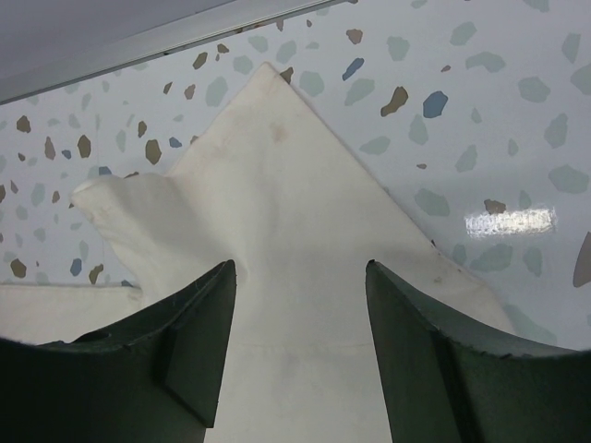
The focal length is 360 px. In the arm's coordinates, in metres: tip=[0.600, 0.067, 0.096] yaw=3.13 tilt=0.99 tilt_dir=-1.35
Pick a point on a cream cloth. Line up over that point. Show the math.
Cream cloth: pixel (268, 194)
Where the gripper would land: (343, 265)
Offset right in the picture ≈ -0.049 m
Offset up in the picture ≈ 0.046 m
Picture right, in the arm's axes = (cos(yaw), sin(yaw)) = (cos(3.13), sin(3.13)) = (-1.000, 0.012)
Picture up, in the arm's axes = (-sin(yaw), cos(yaw)) = (-0.012, -1.000)
Move = offset right × picture right + offset up × picture up = -0.049 × (-1.000, 0.012) + 0.046 × (-0.012, -1.000) = (0.048, -0.047) m
Goal = tip + move = (0.600, 0.067) + (0.048, -0.047) = (0.648, 0.020) m
Length of the move = √(0.048² + (-0.047)²) = 0.067 m
Lined up before the move (within 0.02 m)? 0.067 ≥ 0.02, so no
